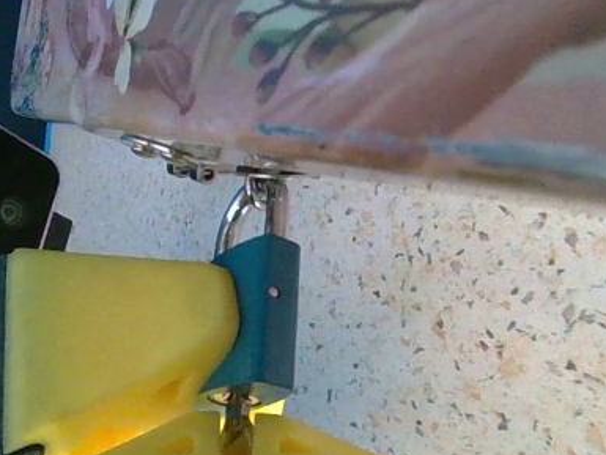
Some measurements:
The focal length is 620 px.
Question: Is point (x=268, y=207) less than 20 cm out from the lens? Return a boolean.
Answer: true

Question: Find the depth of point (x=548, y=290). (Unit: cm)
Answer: 12.9 cm

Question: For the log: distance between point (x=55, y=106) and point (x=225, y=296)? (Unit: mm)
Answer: 69 mm

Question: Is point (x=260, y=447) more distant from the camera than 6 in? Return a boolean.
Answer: false

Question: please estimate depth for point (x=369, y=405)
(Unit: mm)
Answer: 168 mm

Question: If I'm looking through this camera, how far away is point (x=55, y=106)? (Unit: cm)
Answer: 13.4 cm

